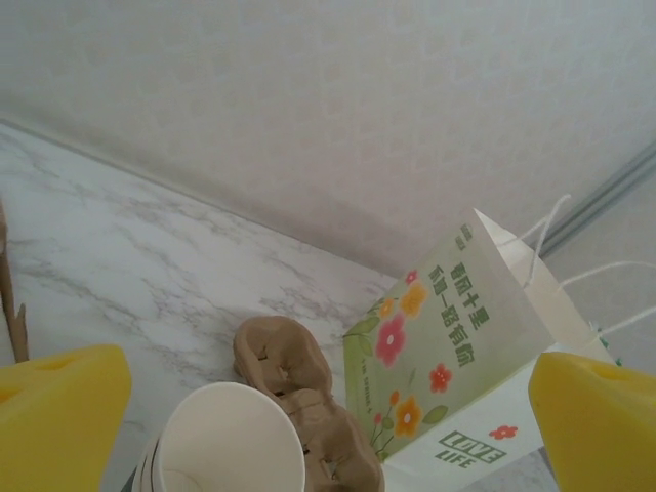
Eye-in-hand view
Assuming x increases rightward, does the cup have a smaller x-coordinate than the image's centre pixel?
yes
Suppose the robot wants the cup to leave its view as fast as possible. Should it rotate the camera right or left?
right
